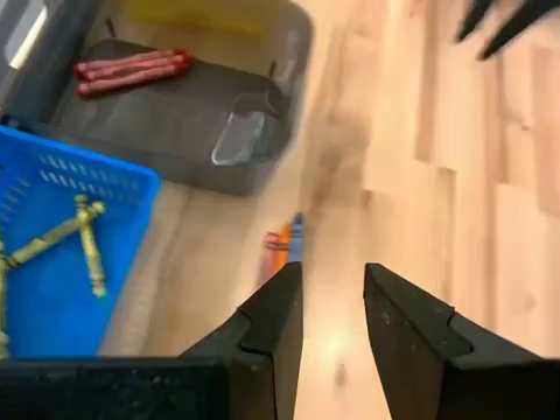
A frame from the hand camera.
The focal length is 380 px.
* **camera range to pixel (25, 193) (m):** 0.28
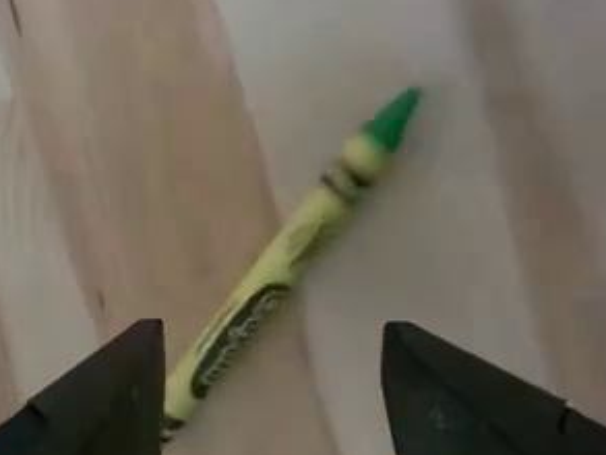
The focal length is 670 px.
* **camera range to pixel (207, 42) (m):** 0.13
